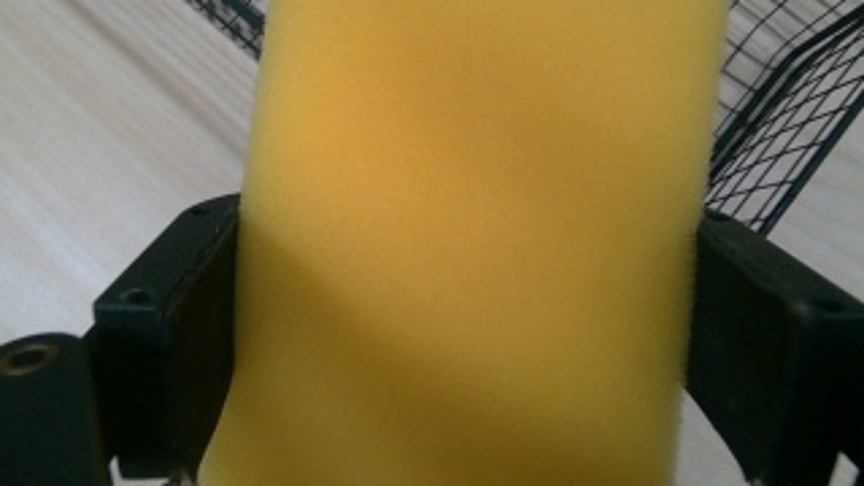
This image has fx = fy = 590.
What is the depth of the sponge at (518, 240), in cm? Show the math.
Real size ~ 6.7 cm
Endpoints: (242, 208), (693, 261)
Size in the image = sqrt((693 - 242)**2 + (261 - 208)**2) = 454 px
Distance from the camera = focal length * real size / size in the image = 590 * 6.7 / 454 = 8.7 cm
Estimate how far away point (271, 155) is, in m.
0.087
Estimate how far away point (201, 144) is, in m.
0.239
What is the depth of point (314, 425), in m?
0.087
